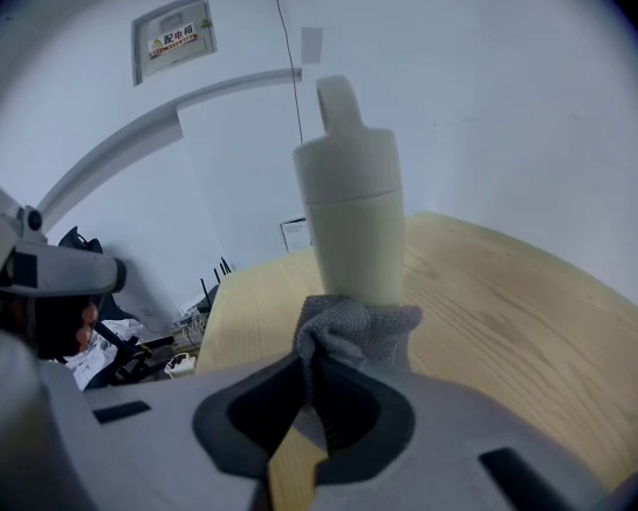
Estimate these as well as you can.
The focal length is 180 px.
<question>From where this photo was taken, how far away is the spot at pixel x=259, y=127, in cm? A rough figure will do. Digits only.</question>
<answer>76</answer>
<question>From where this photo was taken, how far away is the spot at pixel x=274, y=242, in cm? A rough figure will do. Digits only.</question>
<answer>102</answer>
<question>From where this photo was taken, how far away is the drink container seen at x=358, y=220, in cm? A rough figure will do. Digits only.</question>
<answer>8</answer>
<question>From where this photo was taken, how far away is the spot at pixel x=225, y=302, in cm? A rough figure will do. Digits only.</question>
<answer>28</answer>
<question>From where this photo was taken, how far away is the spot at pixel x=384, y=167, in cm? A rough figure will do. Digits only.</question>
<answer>7</answer>
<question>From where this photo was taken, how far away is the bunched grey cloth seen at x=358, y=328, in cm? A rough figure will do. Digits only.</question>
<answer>10</answer>
